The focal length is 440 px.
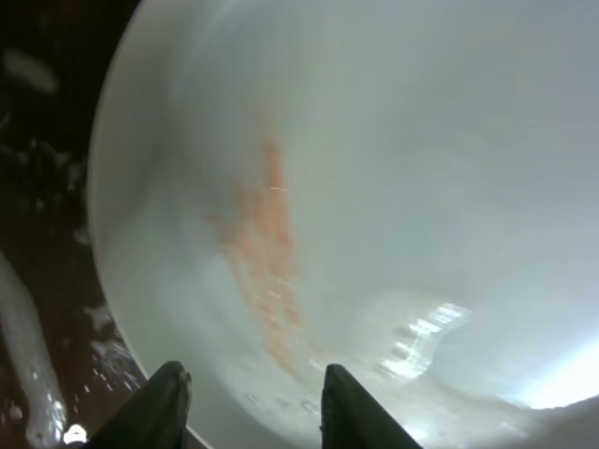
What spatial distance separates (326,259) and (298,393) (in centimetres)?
4.9

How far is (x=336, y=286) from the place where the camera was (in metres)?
0.142

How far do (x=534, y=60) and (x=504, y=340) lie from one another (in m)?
0.080

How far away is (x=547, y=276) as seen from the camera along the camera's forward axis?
13.5 cm

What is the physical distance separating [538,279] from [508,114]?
48 millimetres

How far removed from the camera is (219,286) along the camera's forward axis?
0.147 m

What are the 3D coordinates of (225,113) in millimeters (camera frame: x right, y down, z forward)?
(-23, -34, 134)

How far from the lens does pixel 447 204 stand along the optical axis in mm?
133

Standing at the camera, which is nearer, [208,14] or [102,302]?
[208,14]

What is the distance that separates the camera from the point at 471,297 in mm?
138

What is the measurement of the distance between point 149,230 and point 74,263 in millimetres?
34

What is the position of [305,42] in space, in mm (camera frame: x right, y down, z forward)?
(1, -52, 127)

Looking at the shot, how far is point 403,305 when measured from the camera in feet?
0.463

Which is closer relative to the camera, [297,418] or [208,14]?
[208,14]

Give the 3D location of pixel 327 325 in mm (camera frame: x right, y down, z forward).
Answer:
(9, 33, 146)

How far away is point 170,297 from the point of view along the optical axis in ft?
0.492

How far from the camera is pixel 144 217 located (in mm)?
143

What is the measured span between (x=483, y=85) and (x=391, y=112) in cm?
2.5

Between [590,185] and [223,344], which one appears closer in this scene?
[590,185]

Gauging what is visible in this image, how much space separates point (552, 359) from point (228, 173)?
0.112 m

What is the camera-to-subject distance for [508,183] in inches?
5.12
